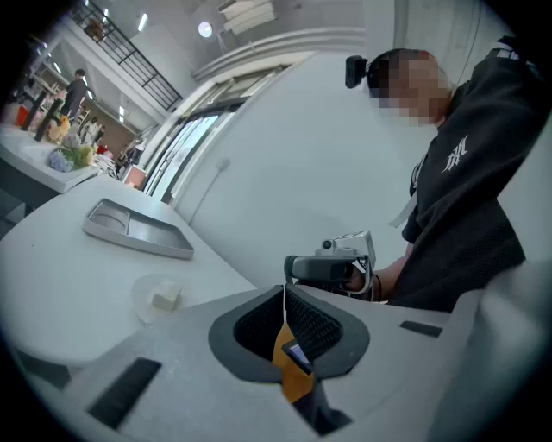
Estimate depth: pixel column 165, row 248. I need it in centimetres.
29.2 cm
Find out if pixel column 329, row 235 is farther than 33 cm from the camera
yes
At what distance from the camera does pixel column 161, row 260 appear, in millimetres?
261 mm
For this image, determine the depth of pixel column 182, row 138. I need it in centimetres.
219.8 cm
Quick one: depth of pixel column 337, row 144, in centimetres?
74.4 cm
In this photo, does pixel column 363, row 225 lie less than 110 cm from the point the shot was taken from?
yes
